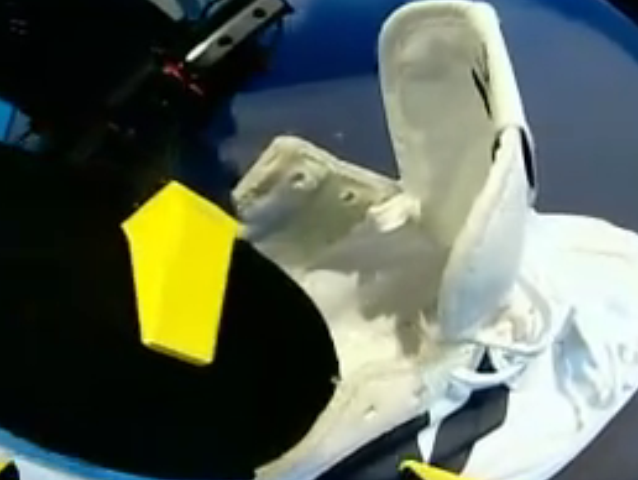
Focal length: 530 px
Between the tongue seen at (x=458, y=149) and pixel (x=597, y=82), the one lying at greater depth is pixel (x=597, y=82).
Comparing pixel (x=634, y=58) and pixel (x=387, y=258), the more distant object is pixel (x=634, y=58).
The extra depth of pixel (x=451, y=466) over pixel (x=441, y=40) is 0.044m.
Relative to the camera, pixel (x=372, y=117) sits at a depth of 0.351m.
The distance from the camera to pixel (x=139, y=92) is 0.154m.
